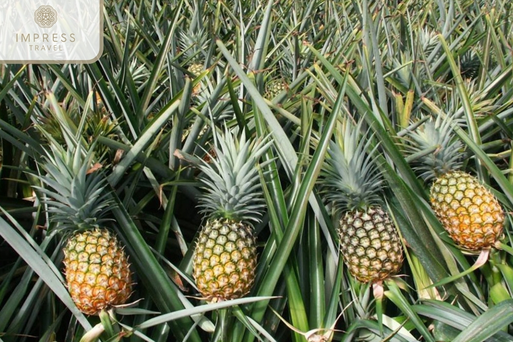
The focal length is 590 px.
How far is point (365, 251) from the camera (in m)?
1.12
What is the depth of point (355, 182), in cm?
116.0
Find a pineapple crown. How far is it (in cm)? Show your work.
Pixel: (233, 178)
Opposite edges: (228, 218), (237, 130)
Size in pixels = √((237 - 228)² + (218 - 130)²) = 88 px
Real size ≈ 17.4 cm
Depth = focal length · real size / size in pixels = 590 · 17.4 / 88 = 116.7 cm
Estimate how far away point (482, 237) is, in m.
1.13
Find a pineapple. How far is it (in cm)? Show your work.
Pixel: (228, 219)
Opposite edges: (219, 301), (236, 133)
Size in pixels = √((236 - 219)² + (301 - 133)²) = 169 px
Real size ≈ 32.6 cm
Depth = focal length · real size / size in pixels = 590 · 32.6 / 169 = 113.8 cm
